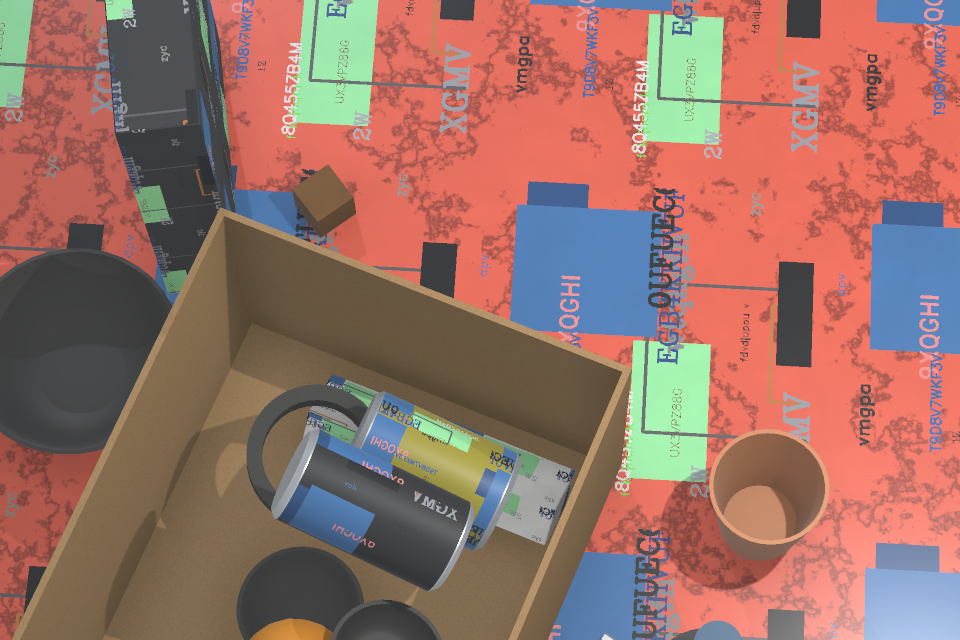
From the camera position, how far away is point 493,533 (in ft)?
6.999

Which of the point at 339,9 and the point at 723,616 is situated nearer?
the point at 723,616

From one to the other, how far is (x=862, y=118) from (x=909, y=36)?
79mm

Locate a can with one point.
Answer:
(373, 510)

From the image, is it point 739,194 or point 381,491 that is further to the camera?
point 739,194

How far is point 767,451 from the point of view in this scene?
2090 mm

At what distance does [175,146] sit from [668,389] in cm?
44.2

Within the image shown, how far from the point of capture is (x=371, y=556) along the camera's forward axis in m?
1.935

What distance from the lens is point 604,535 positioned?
2135 millimetres

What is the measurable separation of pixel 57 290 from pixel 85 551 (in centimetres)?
28.1

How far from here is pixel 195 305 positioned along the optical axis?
6.573 feet

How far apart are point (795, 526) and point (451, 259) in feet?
1.072

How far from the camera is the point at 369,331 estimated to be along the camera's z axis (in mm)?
2090

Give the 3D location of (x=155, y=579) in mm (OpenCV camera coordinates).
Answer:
(-235, 188, 2125)

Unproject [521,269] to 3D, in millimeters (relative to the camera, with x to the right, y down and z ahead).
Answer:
(31, -38, 2205)

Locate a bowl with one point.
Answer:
[73,346]

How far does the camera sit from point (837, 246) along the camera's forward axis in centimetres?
220.7

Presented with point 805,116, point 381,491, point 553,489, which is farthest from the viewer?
point 805,116

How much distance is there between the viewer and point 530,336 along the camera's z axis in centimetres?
195.5
